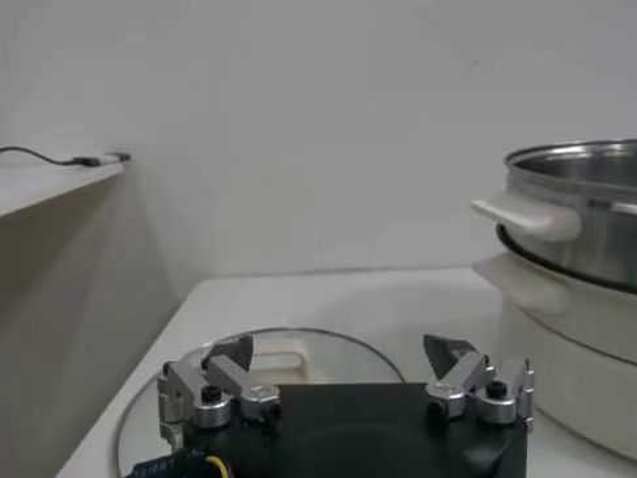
[request] camera to the steamer at (628, 214) distance pls
A. 6.3 in
B. 11.0 in
[reply] B
[request] camera to the cover at (289, 352) distance pls
A. 15.7 in
B. 7.4 in
C. 3.5 in
[reply] A
[request] camera to the surface at (293, 62) distance pls
A. 25.0 in
B. 11.6 in
C. 17.0 in
D. 7.8 in
[reply] A
[request] camera to the surface at (42, 314) distance pls
A. 62.0 in
B. 123.0 in
C. 31.2 in
D. 244.3 in
[reply] C
[request] camera to the surface at (459, 253) distance pls
A. 19.7 in
B. 28.5 in
[reply] B
[request] camera to the surface at (428, 300) distance pls
A. 49.2 in
B. 98.9 in
C. 24.5 in
D. 12.2 in
[reply] C
